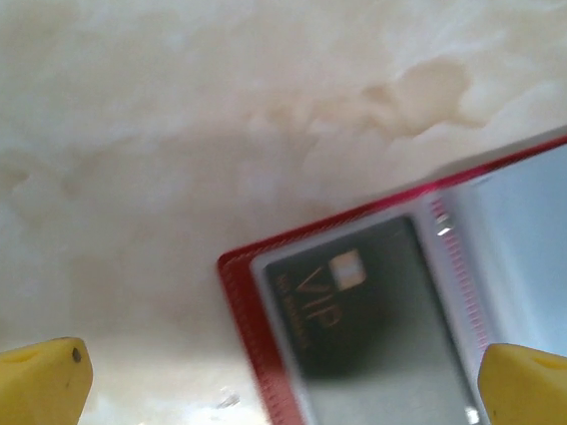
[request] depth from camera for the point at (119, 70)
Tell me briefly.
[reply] Around 13.8 centimetres.
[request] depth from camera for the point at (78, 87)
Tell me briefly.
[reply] Around 13.7 centimetres.
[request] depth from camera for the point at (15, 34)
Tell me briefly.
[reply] Around 13.7 centimetres.
